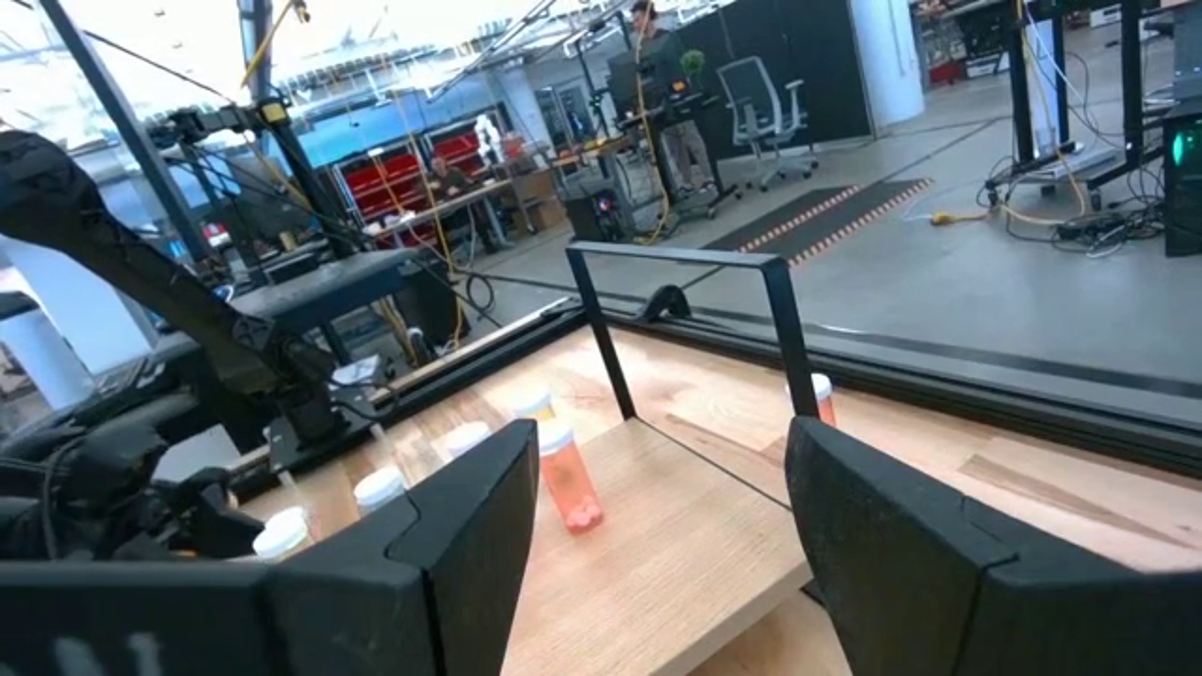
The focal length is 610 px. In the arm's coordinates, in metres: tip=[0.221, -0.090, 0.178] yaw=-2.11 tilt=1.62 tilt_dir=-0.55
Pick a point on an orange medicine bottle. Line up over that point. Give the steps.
Orange medicine bottle: at (560, 462)
Where the gripper would land: below the picture
Offset right in the picture ≈ -0.077 m
Offset up in the picture ≈ 0.215 m
Picture right, in the arm's axes = (cos(yaw), sin(yaw)) = (cos(-2.11), sin(-2.11)) = (-0.513, -0.858)
Picture up, in the arm's axes = (-sin(yaw), cos(yaw)) = (0.858, -0.513)
Move = offset right × picture right + offset up × picture up = -0.077 × (-0.513, -0.858) + 0.215 × (0.858, -0.513) = (0.224, -0.044) m
Target = tip + move = (0.221, -0.090) + (0.224, -0.044) = (0.445, -0.134) m
Length of the move = √(0.224² + (-0.044)²) = 0.228 m
Lined up to begin with (within 0.02 m)? 0.228 ≥ 0.02, so no
